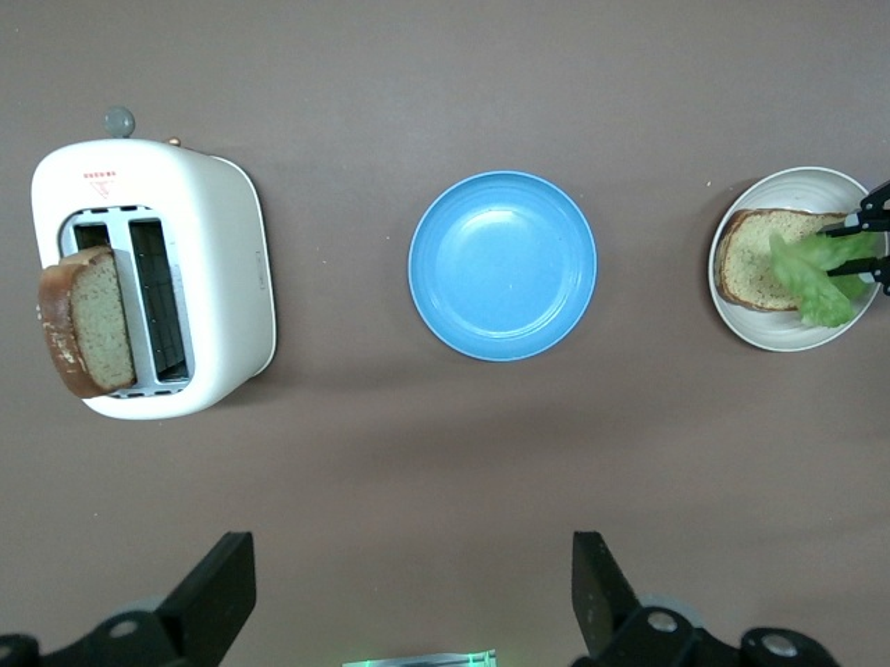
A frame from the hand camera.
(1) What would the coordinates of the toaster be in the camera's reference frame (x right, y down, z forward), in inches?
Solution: -8.2, -3.8, 16.2
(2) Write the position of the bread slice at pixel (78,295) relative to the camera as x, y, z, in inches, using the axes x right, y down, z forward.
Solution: -10.1, -1.2, 14.6
